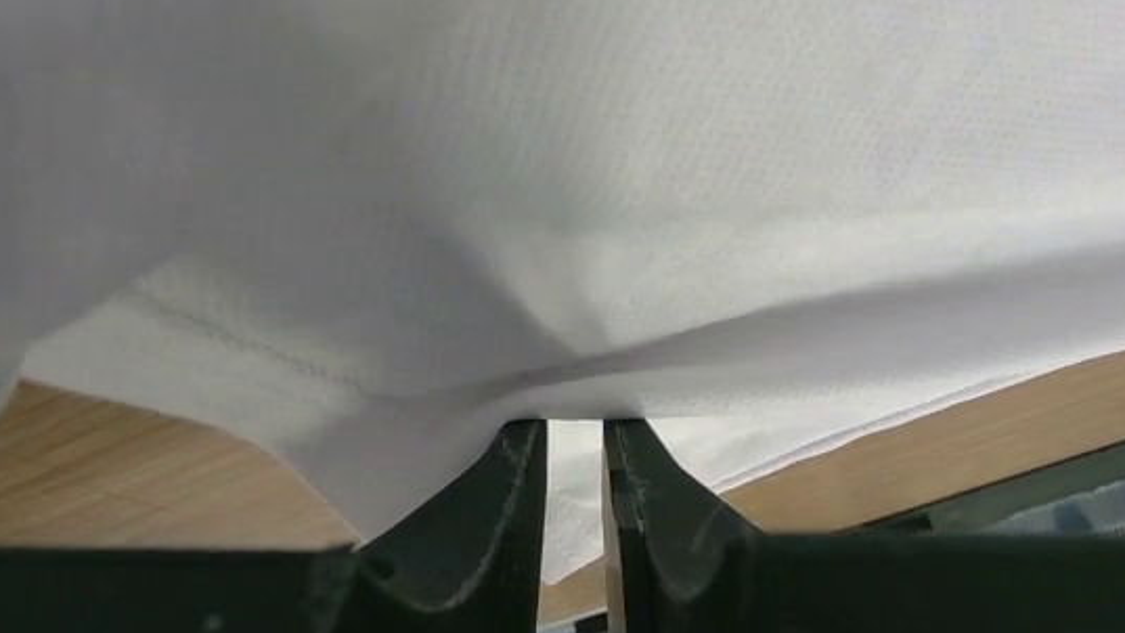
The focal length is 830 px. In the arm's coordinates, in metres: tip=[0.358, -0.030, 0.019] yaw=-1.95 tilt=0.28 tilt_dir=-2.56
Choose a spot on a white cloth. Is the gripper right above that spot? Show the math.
White cloth: pixel (369, 133)
Where the gripper would land: (563, 350)
Offset right in the picture ≈ -0.022 m
Offset up in the picture ≈ 0.062 m
Picture right, in the arm's axes = (cos(yaw), sin(yaw)) = (cos(-1.95), sin(-1.95)) = (-0.370, -0.929)
Picture up, in the arm's axes = (-sin(yaw), cos(yaw)) = (0.929, -0.370)
Move = offset right * picture right + offset up * picture up = -0.022 * (-0.370, -0.929) + 0.062 * (0.929, -0.370) = (0.066, -0.003) m
Goal = tip + move = (0.358, -0.030) + (0.066, -0.003) = (0.424, -0.033) m
Length of the move = sqrt(0.066^2 + (-0.003)^2) = 0.066 m
Lined up (within 0.02 m)? 0.066 >= 0.02, so no
